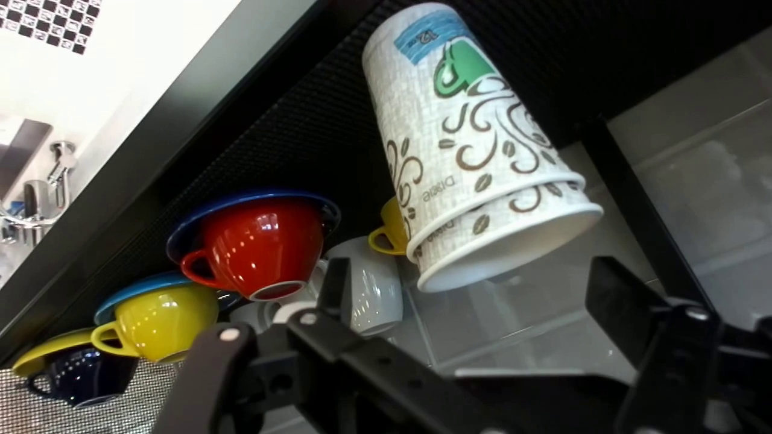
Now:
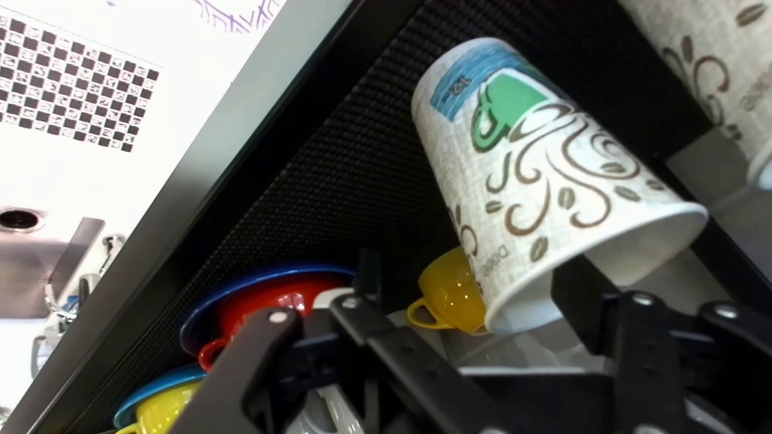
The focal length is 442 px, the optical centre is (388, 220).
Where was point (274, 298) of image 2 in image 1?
[253, 217]
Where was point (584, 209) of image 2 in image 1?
[521, 160]
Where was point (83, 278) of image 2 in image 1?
[28, 184]
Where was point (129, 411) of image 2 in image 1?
[109, 311]
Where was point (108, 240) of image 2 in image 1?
[56, 146]
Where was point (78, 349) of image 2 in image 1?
[62, 250]
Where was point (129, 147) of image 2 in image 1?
[81, 49]
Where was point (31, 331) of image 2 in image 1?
out of view
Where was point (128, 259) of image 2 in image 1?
[116, 171]
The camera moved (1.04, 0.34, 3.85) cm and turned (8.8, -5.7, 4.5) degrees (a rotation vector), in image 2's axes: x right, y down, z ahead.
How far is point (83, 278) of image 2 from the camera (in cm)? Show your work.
In image 1: (28, 184)
Lens distortion: small
Without the rotation = (28, 184) rotated by (-8.8, 5.7, -4.5) degrees = (96, 277)
Parallax in x = 96 − 83 = 13 px
Pixels from centre = 96 − 388 = -292 px
Depth = (focal length × move right − pixels from centre × move ahead) ÷ parallax = (442 × 1.04 − (-292) × 3.85) ÷ 13 = (459.68 − (-1124.2)) ÷ 13 = 1583.88 ÷ 13 = 121.8 cm
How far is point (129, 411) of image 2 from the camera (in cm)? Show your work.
In image 1: (109, 311)
Lens distortion: small
Without the rotation = (109, 311) rotated by (-8.8, 5.7, -4.5) degrees = (166, 398)
Parallax in x = 166 − 129 = 37 px
Pixels from centre = 166 − 388 = -222 px
Depth = (focal length × move right − pixels from centre × move ahead) ÷ parallax = (442 × 1.04 − (-222) × 3.85) ÷ 37 = (459.68 − (-854.7)) ÷ 37 = 1314.38 ÷ 37 = 35.5 cm
